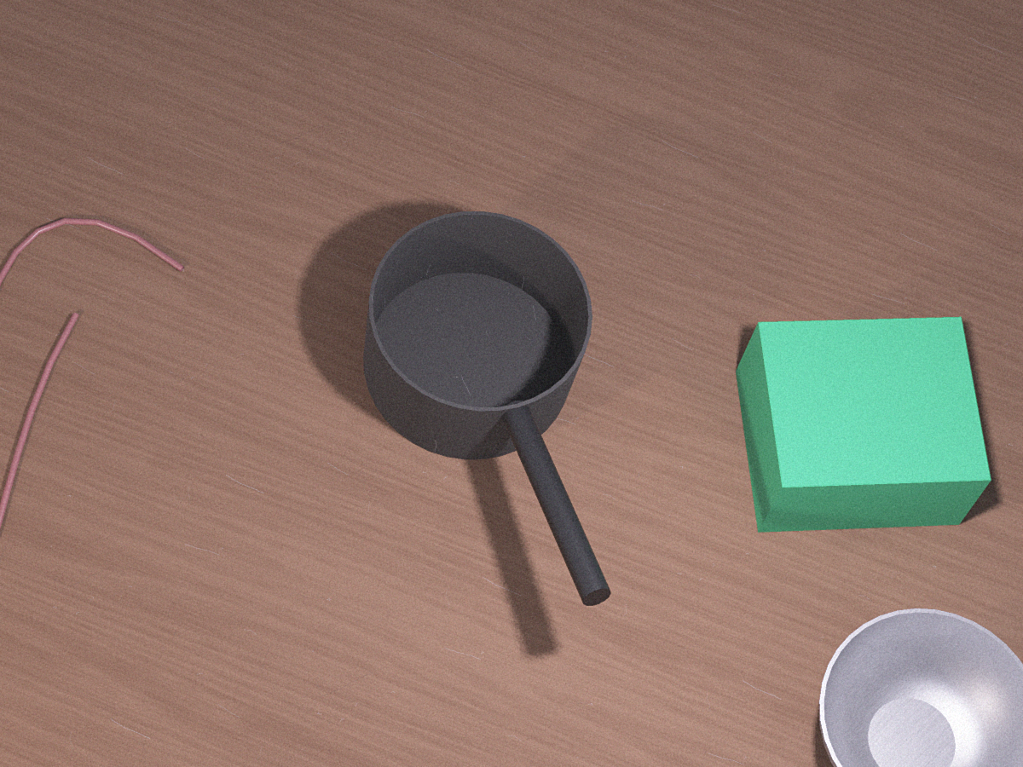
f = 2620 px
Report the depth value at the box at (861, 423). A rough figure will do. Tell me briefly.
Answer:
Estimated at 2.0 metres.
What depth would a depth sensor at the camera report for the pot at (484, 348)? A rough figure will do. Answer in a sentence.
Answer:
The pot at (484, 348) sits about 2.1 metres away.
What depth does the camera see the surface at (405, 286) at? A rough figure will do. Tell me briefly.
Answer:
Close to 2.1 metres.
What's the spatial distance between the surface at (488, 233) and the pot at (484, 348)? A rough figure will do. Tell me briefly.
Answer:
Straight line: 0.1 metres.
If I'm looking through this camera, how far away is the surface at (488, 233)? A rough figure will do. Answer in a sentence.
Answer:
That's 2.0 metres.
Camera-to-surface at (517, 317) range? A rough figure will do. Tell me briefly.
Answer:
Looks like 2.1 metres.
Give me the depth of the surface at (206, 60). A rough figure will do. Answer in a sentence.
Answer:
The depth is 2.2 metres.
